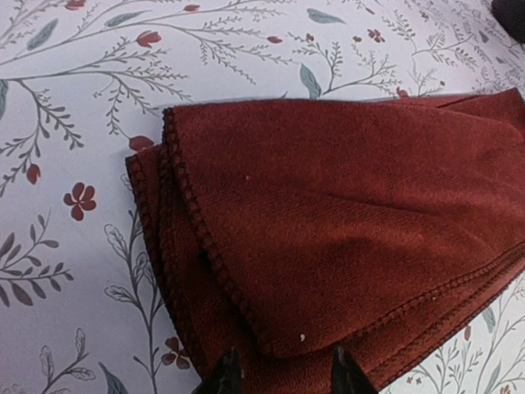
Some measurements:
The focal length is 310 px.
1. how far left or right do the fingers have to go to be in line with the dark red towel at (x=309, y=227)
Report lengths in cm. No need to be exact.
right 1 cm
2. in gripper-cam coordinates, is the dark red towel an up move or a down move?
up
3. How much reach is still needed along the approach axis to get level with the dark red towel? Report lengths in cm. No need to be exact.
5 cm
